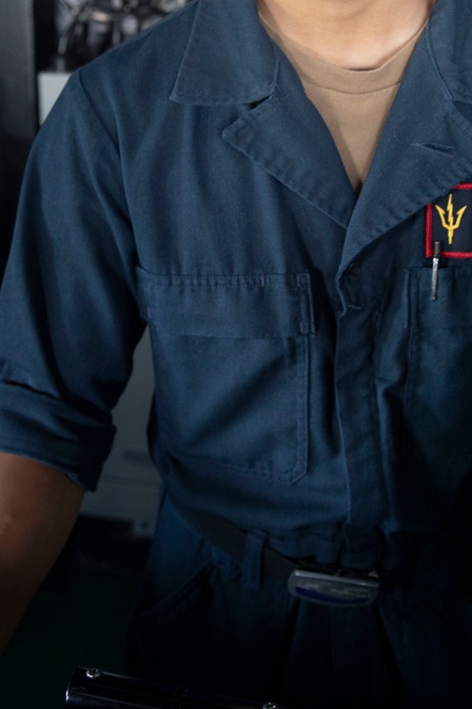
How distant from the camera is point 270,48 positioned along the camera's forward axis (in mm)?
1095

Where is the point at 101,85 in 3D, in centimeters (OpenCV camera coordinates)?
(-16, -31, 110)

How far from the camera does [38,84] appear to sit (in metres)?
2.41

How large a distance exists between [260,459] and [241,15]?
1.74 feet

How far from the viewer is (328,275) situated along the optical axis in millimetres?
1117

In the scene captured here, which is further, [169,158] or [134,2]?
[134,2]

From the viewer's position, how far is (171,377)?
118 centimetres

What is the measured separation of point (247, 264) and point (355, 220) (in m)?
0.14

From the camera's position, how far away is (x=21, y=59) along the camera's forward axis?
7.91 feet

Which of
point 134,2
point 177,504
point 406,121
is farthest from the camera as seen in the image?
point 134,2

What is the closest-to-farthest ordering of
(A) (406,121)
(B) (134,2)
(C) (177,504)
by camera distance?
(A) (406,121), (C) (177,504), (B) (134,2)

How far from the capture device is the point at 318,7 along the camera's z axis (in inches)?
41.2

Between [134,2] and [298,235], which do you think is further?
[134,2]

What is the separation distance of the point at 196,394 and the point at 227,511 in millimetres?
151

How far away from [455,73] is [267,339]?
0.38 metres

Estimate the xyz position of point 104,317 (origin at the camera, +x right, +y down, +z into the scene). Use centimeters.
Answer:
(-15, -4, 112)

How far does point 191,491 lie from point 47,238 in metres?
0.37

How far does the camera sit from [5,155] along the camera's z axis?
98.8 inches

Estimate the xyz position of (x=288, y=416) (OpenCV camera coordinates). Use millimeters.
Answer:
(62, 71, 1134)

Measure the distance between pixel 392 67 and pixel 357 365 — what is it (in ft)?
1.17

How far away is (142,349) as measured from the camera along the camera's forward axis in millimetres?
2443

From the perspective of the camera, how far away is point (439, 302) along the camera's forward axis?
112cm

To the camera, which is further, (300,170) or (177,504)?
(177,504)
